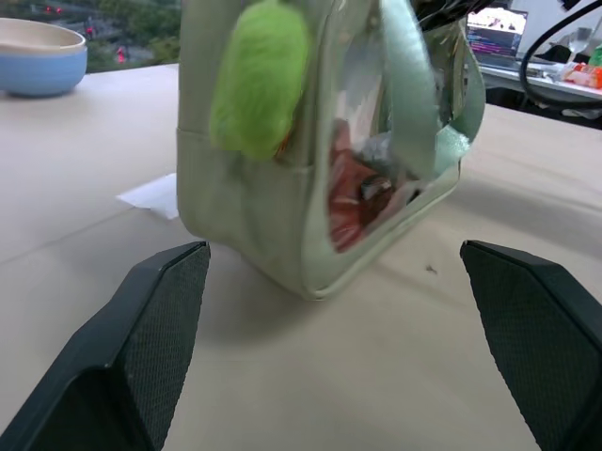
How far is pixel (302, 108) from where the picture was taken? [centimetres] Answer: Around 13.8 centimetres.
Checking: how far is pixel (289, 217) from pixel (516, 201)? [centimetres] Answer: Estimated: 30.6 centimetres.
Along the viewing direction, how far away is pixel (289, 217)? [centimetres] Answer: I'd say 15.9 centimetres.
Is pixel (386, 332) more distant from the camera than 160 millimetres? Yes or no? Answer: yes
